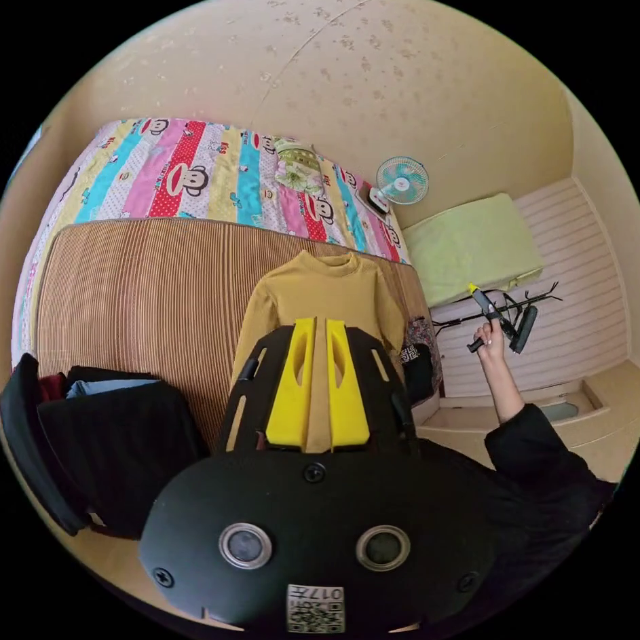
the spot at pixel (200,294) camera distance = 0.51 m
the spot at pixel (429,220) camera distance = 2.04 m
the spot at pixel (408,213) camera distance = 1.88 m
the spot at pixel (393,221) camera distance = 1.48 m
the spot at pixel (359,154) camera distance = 1.10 m
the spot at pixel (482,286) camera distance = 1.75 m
